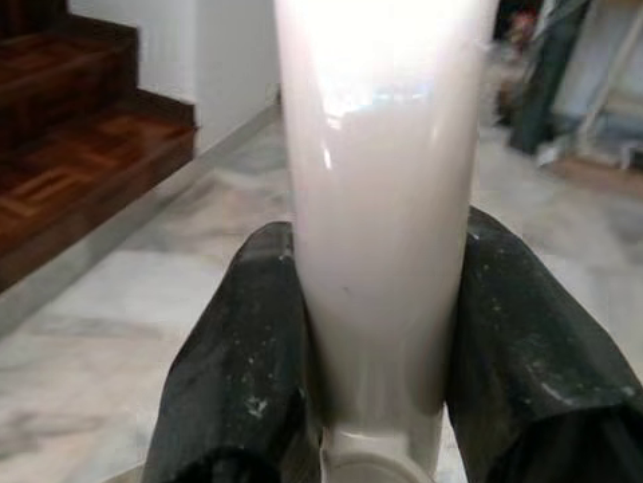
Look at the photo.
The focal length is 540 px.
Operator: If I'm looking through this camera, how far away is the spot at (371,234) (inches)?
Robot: Around 2.4 inches.
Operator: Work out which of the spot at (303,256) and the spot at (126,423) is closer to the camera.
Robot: The spot at (303,256).
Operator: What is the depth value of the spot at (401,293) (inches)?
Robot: Around 2.5 inches.
